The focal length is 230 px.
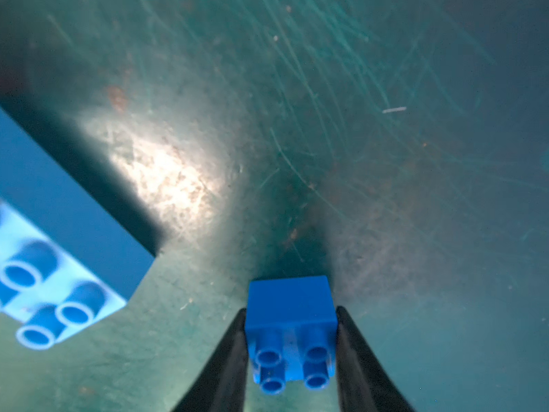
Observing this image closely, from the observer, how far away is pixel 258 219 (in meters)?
0.086

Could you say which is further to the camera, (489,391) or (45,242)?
(489,391)

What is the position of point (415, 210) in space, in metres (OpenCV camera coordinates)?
(0.054, 0.001, 0.086)

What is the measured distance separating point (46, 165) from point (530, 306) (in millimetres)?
211

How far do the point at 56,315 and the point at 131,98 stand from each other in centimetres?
6.8

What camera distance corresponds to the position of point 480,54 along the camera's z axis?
0.065 meters

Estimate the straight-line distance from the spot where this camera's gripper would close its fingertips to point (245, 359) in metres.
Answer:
0.024

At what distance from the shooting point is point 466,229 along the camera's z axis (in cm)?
9.1

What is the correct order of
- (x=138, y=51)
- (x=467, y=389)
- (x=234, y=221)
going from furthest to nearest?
(x=467, y=389)
(x=234, y=221)
(x=138, y=51)

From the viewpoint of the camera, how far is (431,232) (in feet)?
0.300

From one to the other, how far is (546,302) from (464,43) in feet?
0.434

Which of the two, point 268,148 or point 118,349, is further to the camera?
point 118,349

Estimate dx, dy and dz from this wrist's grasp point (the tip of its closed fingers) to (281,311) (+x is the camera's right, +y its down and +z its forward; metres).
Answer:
(-0.007, -0.015, -0.014)

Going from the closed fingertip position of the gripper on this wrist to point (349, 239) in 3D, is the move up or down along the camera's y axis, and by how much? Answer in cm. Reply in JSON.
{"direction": "up", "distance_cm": 3.7}

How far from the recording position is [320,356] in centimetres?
7.8

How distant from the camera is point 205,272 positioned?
9.5 cm

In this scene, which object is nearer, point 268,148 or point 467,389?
point 268,148

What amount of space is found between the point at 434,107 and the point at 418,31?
2.1 cm

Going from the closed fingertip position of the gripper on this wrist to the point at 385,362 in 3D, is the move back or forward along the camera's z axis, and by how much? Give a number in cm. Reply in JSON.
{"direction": "forward", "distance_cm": 3.2}

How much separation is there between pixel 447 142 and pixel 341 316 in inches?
2.64

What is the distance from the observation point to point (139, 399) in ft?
0.430

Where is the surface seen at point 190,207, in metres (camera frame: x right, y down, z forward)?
(-0.029, 0.000, 0.083)

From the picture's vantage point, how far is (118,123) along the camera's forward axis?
70 millimetres

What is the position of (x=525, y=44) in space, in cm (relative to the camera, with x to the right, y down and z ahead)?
(7.5, -4.5, 6.4)

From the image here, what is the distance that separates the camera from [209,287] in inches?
3.89

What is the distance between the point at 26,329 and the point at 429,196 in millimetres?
141

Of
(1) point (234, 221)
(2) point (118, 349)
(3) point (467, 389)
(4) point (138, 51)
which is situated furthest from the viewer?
(3) point (467, 389)
